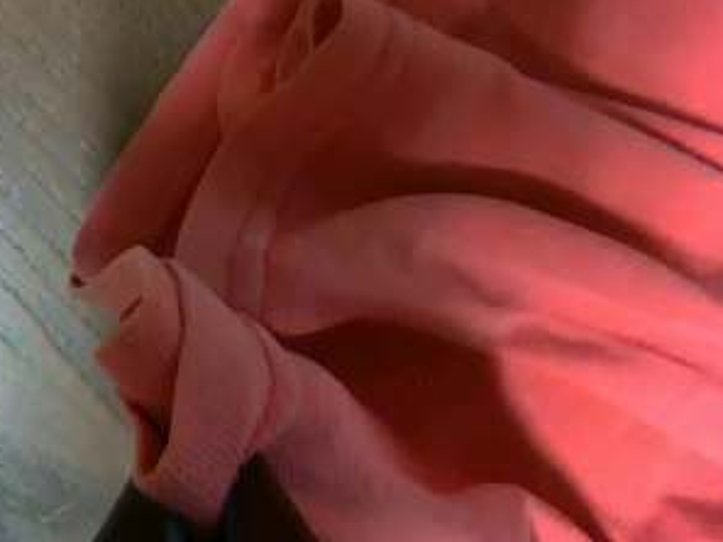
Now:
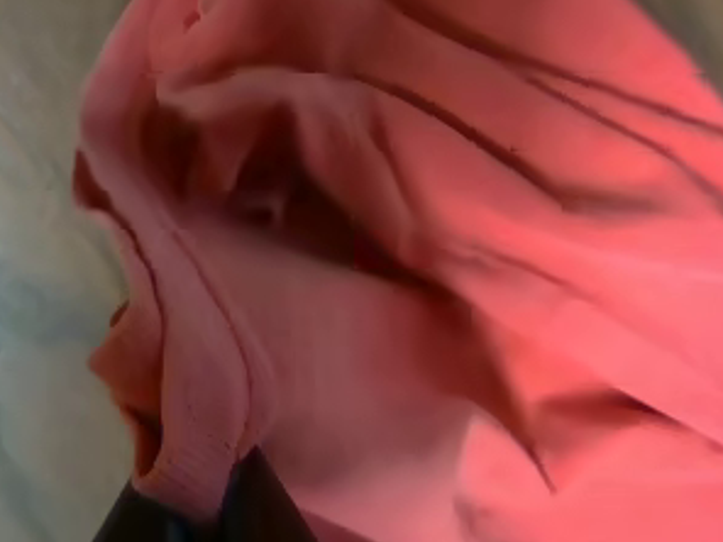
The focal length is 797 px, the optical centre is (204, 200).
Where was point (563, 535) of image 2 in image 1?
out of view
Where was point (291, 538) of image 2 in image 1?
on the gripper
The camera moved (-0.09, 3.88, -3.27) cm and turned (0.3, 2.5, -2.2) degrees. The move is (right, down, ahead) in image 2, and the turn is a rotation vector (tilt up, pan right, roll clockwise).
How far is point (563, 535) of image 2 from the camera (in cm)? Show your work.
Match in image 1: out of view, so can't triangulate
Depth by eye ≈ 24.0 cm
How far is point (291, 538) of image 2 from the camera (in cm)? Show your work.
Match in image 1: it moves with the camera, so can't triangulate
Depth by eye ≈ 6.8 cm
